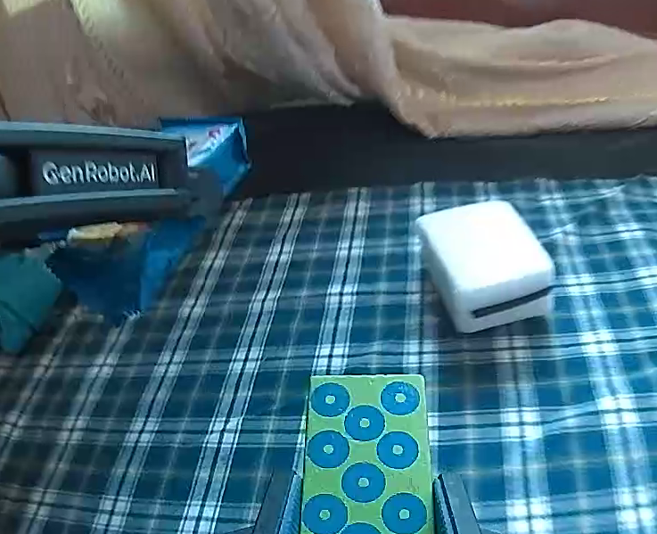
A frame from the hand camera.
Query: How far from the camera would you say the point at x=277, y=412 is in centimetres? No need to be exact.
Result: 22
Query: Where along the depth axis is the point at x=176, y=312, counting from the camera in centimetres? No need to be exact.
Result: 28
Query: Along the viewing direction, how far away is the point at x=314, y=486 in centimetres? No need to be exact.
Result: 11
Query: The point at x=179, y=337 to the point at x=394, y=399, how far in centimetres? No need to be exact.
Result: 17
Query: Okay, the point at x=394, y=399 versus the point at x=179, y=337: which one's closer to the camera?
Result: point at x=394, y=399
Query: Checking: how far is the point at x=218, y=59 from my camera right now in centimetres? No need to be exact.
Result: 38
